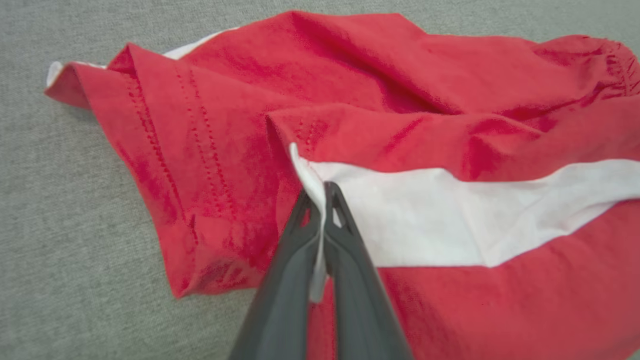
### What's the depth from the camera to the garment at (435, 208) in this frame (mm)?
The camera is 121 millimetres from the garment at (435, 208).

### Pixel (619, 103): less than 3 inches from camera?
No

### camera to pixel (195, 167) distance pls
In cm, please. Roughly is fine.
It's about 11 centimetres away.

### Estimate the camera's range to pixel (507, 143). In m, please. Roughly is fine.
0.13 metres, roughly.

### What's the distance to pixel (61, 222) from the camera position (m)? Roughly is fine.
Roughly 0.10 metres from the viewpoint.

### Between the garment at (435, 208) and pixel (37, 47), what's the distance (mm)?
My estimate is 200 millimetres.

